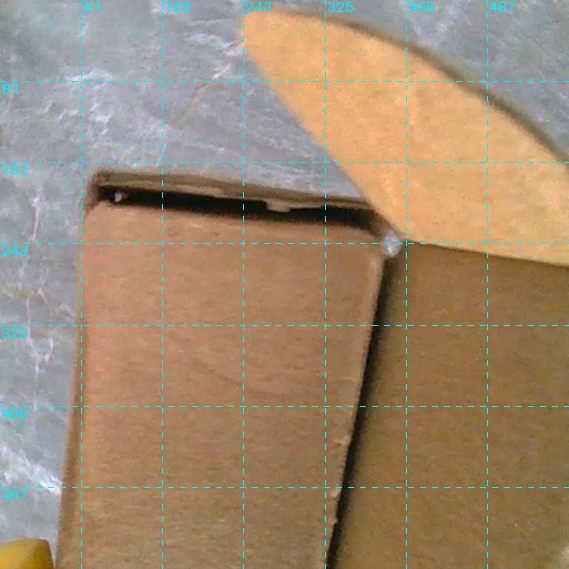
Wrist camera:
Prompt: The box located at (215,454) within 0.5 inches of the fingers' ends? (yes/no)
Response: No

